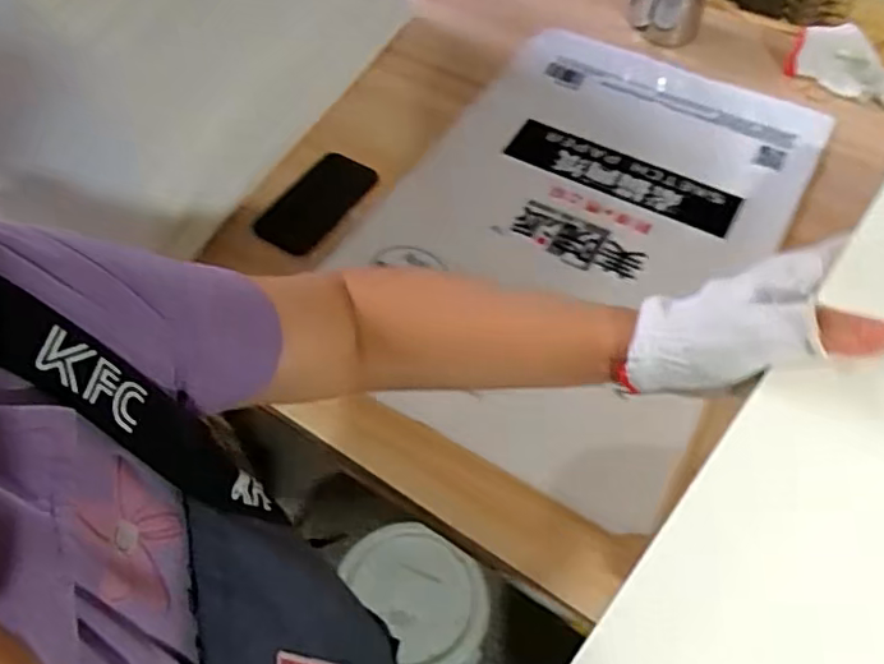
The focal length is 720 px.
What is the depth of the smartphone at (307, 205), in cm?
84.9
